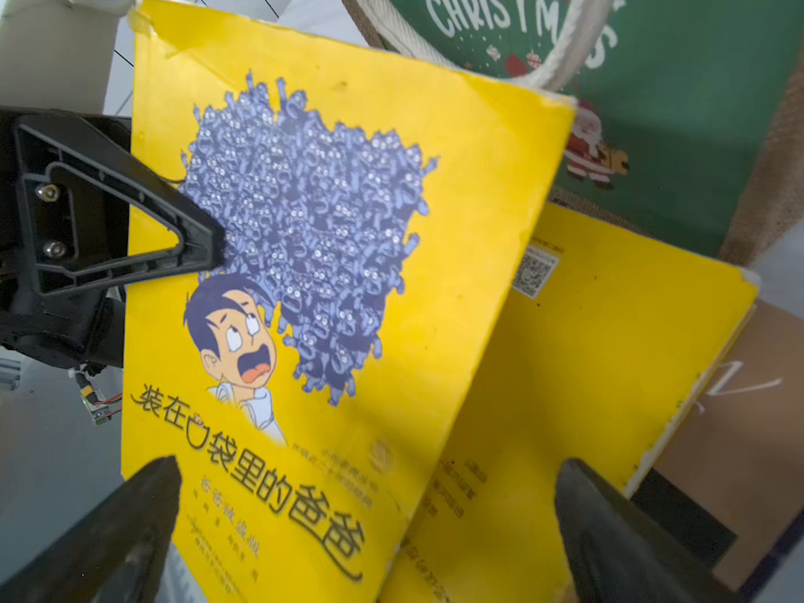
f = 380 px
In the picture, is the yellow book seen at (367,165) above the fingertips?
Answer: Yes.
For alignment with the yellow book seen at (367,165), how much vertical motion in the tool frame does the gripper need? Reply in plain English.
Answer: 2.4 inches up.
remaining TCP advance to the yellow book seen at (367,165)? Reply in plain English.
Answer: 1.7 inches.
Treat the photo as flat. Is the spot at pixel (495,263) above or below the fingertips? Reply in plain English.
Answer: In the photo, the spot at pixel (495,263) is above the fingertips.
